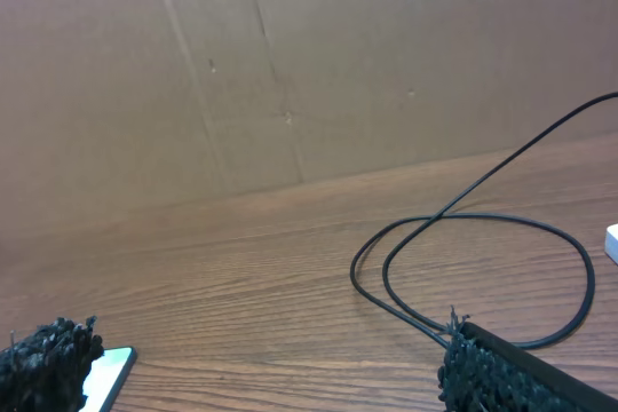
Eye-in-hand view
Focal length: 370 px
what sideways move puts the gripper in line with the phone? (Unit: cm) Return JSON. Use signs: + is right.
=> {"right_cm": -15.9}
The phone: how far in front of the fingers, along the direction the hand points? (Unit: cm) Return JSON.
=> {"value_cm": 17.9}
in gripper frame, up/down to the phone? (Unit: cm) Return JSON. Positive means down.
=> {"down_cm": 22.7}
